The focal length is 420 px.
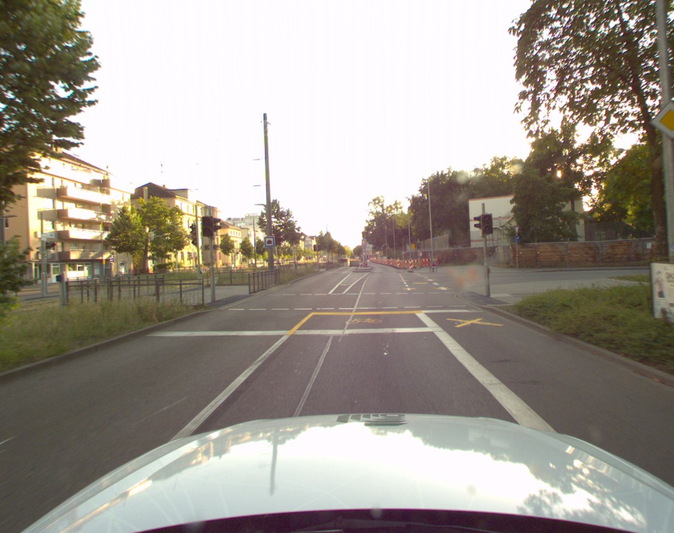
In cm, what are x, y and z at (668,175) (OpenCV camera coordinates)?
(777, -209, 919)

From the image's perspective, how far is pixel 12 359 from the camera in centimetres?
644

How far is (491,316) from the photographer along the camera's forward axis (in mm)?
10179

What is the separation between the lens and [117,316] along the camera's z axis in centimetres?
1028

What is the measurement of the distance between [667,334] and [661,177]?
5535 mm

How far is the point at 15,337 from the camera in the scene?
24.4 feet

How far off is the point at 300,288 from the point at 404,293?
20.6ft

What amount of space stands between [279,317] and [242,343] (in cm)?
352

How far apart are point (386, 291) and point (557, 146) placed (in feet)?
35.1

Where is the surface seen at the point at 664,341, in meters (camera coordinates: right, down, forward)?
(4.44, 1.01, 5.39)

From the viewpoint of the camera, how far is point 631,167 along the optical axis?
9.64 metres

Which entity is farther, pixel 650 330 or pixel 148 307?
pixel 148 307

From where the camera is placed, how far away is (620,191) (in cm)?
1008

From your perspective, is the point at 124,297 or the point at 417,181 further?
the point at 417,181

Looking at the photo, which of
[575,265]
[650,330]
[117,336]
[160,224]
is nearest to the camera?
[650,330]

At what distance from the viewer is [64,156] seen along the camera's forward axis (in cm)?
808

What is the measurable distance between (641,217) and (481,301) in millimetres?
28559

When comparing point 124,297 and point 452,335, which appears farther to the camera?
point 124,297

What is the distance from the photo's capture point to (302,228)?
43.0 metres

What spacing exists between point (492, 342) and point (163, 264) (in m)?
80.3

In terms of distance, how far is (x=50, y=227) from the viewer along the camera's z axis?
56.6 meters

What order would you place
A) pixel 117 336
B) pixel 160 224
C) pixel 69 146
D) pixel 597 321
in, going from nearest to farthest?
1. pixel 597 321
2. pixel 69 146
3. pixel 117 336
4. pixel 160 224

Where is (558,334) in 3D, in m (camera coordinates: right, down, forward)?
(4.02, 1.22, 7.31)
